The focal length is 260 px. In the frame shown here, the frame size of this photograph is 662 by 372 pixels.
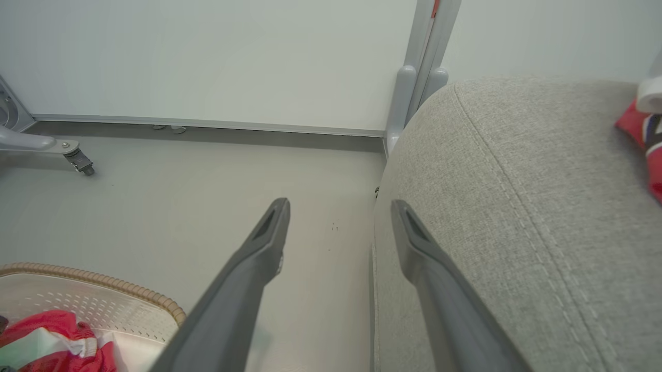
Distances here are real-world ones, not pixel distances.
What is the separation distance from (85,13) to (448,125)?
0.692 m

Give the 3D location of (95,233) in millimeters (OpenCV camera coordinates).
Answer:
(-458, 95, 478)

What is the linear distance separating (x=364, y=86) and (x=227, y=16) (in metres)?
0.301

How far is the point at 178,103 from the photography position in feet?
1.948

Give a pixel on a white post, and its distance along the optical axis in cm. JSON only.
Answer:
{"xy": [419, 78], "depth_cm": 53.9}

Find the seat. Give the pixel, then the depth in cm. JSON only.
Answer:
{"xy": [517, 181], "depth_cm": 14.2}

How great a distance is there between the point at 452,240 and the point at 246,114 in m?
0.573

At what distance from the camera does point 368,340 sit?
371mm

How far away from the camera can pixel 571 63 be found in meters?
0.498

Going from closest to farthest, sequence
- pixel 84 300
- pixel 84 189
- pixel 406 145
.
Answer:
1. pixel 406 145
2. pixel 84 300
3. pixel 84 189

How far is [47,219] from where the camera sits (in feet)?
1.616

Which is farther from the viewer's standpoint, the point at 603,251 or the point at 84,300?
the point at 84,300

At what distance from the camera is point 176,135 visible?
0.709 m

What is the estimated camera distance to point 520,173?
0.145 meters

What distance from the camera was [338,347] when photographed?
0.363 meters

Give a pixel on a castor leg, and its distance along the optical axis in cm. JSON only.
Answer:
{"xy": [78, 159], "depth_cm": 54.7}

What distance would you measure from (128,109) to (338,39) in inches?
21.03

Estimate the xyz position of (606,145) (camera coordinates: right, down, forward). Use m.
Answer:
(0.157, -0.023, 0.136)

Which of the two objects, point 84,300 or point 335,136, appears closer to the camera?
point 84,300

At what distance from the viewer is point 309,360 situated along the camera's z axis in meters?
0.351
